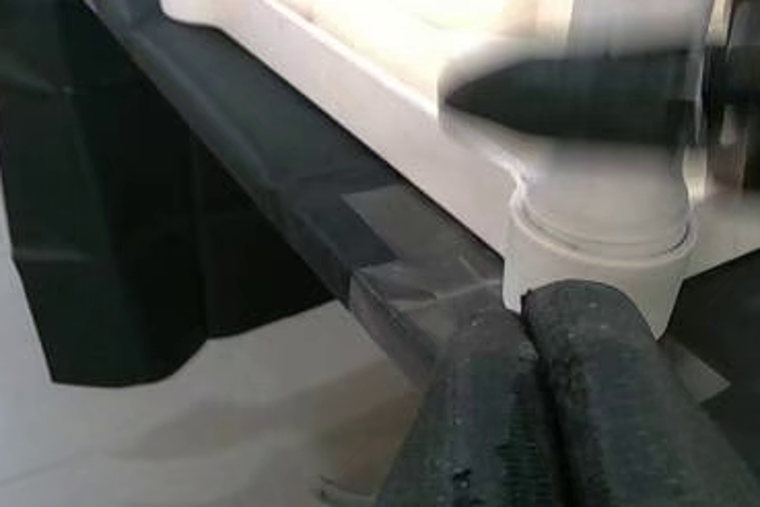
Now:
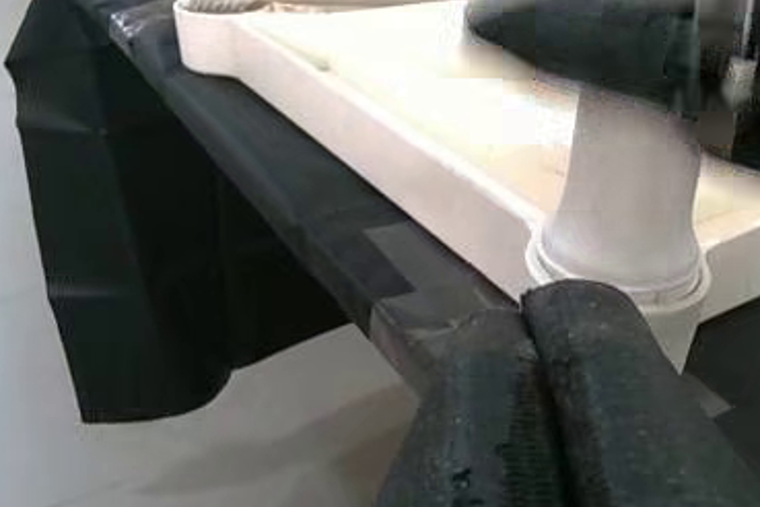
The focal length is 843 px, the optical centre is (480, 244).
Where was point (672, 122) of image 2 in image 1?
moved
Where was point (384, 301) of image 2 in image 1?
[364, 271]
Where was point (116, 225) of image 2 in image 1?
[86, 187]
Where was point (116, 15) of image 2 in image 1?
out of view
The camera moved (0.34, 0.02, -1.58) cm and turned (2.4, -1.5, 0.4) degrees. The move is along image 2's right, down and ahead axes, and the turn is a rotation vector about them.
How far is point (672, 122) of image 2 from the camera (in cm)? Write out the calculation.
Match in image 1: it moved, so can't triangulate
Depth ≈ 20.5 cm
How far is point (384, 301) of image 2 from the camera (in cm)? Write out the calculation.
Match in image 1: (364, 271)
Lens distortion: small
Without the rotation = (364, 271) rotated by (-2.4, 1.5, -0.4) degrees = (386, 307)
Parallax in y = 307 − 301 = 6 px, too small to triangulate
Depth ≈ 29.1 cm
